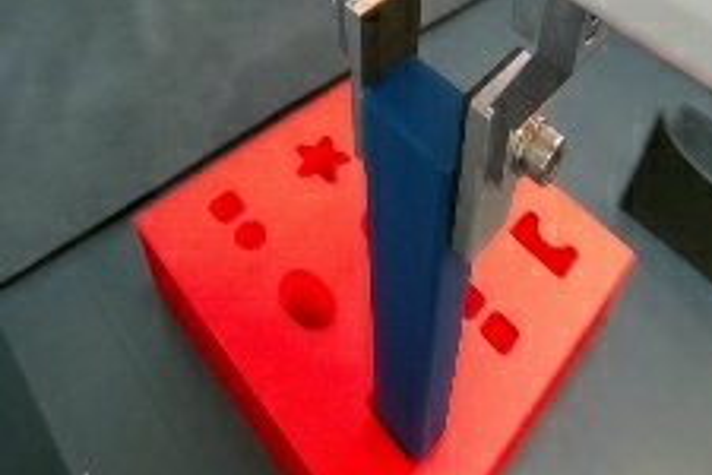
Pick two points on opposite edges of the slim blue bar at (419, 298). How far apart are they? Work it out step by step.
Real size: about 14.1 cm
Opposite edges: (410, 58), (425, 453)
Size in the image = sqrt((425 - 410)^2 + (453 - 58)^2) = 395 px
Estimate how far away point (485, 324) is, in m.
0.290
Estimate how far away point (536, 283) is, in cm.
30.6
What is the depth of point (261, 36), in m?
0.420
